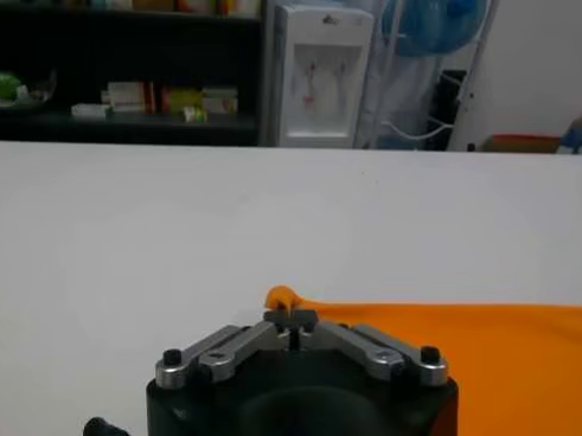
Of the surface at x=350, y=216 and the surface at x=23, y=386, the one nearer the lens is the surface at x=23, y=386.
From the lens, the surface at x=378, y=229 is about 328mm away.
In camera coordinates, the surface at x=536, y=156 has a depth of 502mm.
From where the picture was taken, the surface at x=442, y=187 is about 405mm away.
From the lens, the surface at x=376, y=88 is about 1715mm away.
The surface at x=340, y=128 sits 1508mm from the camera.
